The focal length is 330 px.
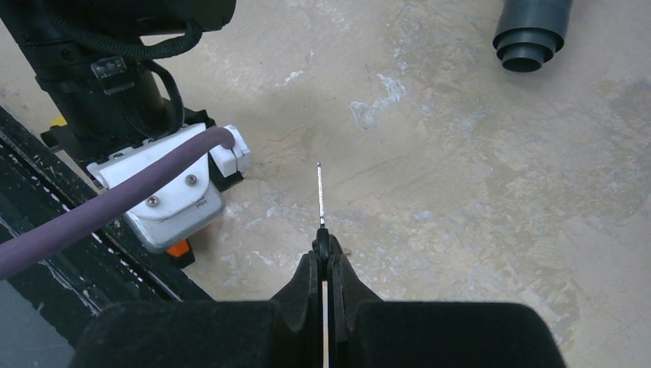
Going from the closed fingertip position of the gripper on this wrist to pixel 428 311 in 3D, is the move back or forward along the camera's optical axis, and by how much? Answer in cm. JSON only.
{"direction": "back", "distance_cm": 11.1}

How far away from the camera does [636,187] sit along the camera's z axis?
0.294 m

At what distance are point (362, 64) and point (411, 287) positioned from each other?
22.2cm

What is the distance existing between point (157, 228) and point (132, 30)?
0.098m

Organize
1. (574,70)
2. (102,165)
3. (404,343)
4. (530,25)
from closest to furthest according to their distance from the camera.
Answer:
1. (404,343)
2. (102,165)
3. (530,25)
4. (574,70)

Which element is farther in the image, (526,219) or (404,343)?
(526,219)

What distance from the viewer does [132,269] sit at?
36.3 centimetres

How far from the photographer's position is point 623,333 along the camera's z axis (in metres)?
0.296

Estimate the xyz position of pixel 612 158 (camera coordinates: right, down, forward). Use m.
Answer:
(0.253, -0.027, 0.296)

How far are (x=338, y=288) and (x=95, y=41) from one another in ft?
0.561

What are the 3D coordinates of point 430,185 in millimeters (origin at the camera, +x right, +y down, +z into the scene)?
(95, -2, 319)

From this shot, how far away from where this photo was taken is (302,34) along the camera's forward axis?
33.5 centimetres

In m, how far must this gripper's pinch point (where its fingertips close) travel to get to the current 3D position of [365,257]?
0.188

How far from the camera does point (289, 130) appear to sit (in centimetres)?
33.8

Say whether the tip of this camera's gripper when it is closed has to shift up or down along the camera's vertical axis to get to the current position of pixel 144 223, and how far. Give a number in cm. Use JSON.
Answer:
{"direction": "up", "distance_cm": 1.9}

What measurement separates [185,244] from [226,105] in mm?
147

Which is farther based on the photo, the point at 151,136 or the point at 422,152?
the point at 422,152

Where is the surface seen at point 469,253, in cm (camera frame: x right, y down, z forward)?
(13.1, 6.2, 31.4)

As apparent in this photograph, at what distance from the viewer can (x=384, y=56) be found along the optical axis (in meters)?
0.324

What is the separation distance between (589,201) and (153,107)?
36.3 centimetres

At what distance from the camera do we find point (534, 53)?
0.264 metres

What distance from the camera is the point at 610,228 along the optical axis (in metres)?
0.297

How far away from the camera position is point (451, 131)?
316 millimetres

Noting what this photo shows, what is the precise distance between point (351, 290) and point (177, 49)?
0.146 m

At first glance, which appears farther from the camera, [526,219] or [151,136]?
[526,219]

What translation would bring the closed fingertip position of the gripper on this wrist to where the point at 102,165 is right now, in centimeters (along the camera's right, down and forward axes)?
(-12.8, -4.8, 4.2)

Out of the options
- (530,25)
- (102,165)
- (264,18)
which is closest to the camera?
(102,165)
